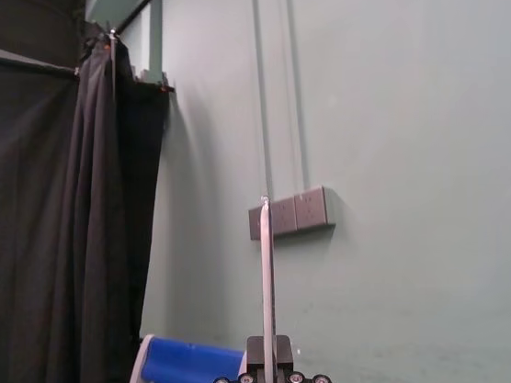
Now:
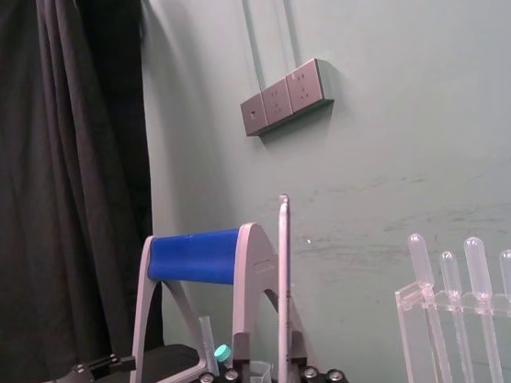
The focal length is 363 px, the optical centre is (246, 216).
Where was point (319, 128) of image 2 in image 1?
[319, 245]
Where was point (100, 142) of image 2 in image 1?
[111, 224]
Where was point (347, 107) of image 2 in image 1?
[347, 233]
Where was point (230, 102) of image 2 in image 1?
[239, 205]
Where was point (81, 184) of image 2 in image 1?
[84, 261]
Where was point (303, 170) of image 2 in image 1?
[301, 281]
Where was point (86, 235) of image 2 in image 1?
[78, 312]
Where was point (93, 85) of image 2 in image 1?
[115, 171]
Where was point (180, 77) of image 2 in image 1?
[194, 172]
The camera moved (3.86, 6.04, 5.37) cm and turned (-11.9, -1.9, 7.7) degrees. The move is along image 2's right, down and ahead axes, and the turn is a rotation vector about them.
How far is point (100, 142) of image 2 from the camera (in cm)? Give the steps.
Same point in image 1: (111, 224)
Lens distortion: small
Corrected for the turn = (111, 224) rotated by (11.9, 1.9, -7.7) degrees = (120, 166)
Parallax in y = 166 - 142 = 24 px
Pixels from centre = 166 - 216 = -50 px
Depth = (focal length × move down - pixels from centre × move ahead) / parallax = (363 × 6.04 - (-50) × 5.37) / 24 = (2192.52 - (-268.5)) / 24 = 2461.02 / 24 = 102.5 cm
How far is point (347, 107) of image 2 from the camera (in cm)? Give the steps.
Same point in image 1: (347, 233)
Lens distortion: small
Corrected for the turn = (347, 233) rotated by (11.9, 1.9, -7.7) degrees = (358, 142)
Parallax in y = 142 - 107 = 35 px
Pixels from centre = 142 - 216 = -74 px
Depth = (focal length × move down - pixels from centre × move ahead) / parallax = (363 × 6.04 - (-74) × 5.37) / 35 = (2192.52 - (-397.38)) / 35 = 2589.9 / 35 = 74.0 cm
